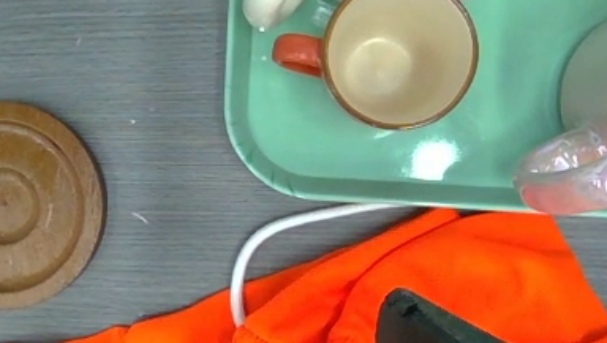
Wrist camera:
How far is it from the point at column 188, row 165 over to the point at column 590, row 119?
A. 4.6 in
B. 7.3 in
B

Range to the point at column 590, row 119?
A. 12.7 in
B. 7.3 in
A

How long would a straight line from the point at column 252, row 185 to the point at column 280, row 337 be?
A. 20.5 in
B. 3.2 in
C. 6.0 in
D. 11.0 in
B

From where this photo was taken, how far away is the point at column 188, row 165?
A. 7.6 in
B. 13.9 in
B

What is the depth value of the point at column 280, row 337?
A. 31.2 in
B. 19.7 in
C. 12.5 in
C

